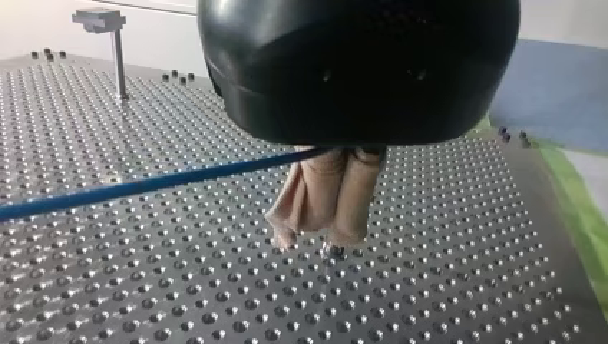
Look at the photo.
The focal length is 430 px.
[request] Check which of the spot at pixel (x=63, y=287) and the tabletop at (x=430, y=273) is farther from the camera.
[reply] the tabletop at (x=430, y=273)
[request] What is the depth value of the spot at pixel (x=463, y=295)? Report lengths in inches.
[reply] 12.4 in
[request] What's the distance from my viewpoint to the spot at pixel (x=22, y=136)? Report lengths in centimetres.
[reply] 46.3 cm
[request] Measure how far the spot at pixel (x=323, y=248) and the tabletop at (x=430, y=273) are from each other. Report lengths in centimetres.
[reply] 8.4 cm
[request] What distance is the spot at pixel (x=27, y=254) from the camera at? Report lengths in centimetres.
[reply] 30.2 cm
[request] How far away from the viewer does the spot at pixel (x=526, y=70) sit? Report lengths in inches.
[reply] 36.0 in
